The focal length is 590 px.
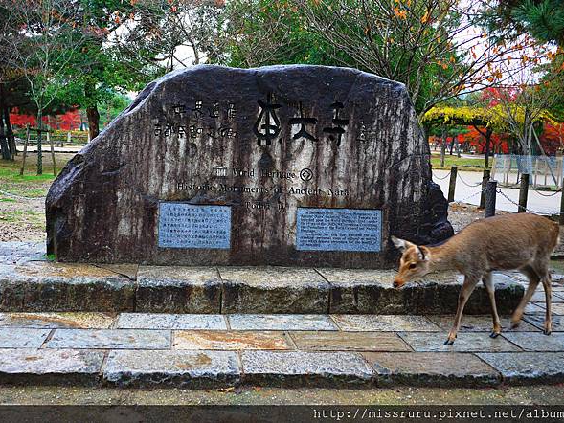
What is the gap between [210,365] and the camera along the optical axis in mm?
4404

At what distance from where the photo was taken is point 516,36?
11.1m

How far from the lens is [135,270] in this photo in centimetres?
601

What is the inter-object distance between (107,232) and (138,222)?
1.08ft

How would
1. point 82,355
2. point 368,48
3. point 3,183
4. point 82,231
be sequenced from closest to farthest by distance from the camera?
point 82,355 < point 82,231 < point 368,48 < point 3,183

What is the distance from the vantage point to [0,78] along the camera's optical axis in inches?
837

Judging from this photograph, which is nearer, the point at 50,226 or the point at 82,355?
the point at 82,355

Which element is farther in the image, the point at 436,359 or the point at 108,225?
the point at 108,225

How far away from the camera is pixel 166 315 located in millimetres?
5569

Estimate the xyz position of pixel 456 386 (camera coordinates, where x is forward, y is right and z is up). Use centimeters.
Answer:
(446, 132, -132)

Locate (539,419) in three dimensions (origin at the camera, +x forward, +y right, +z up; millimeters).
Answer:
(3978, 1743, -1410)

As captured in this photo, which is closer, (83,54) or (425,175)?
(425,175)

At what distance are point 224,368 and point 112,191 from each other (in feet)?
8.72

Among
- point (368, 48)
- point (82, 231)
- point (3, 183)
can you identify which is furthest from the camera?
point (3, 183)

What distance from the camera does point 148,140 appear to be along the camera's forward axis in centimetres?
626

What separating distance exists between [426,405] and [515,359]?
3.74ft

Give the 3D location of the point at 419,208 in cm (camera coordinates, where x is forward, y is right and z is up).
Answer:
(678, 159, 4)

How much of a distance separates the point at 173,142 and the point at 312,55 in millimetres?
11701

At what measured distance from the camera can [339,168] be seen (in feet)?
21.7

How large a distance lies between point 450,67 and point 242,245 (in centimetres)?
1067

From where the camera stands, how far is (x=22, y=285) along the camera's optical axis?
5373 millimetres

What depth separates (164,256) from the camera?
6.31m

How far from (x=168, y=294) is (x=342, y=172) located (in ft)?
7.79
